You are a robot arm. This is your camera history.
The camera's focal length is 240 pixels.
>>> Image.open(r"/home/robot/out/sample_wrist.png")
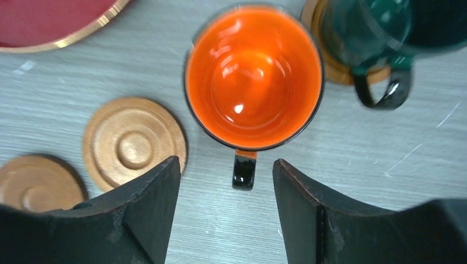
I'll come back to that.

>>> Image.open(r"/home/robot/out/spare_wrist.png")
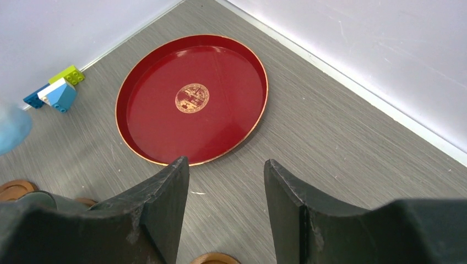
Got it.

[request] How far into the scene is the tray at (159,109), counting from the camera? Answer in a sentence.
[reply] The camera is 18.9 inches from the tray at (159,109).
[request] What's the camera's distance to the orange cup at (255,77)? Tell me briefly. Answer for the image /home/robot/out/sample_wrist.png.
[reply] About 8.5 inches from the camera.
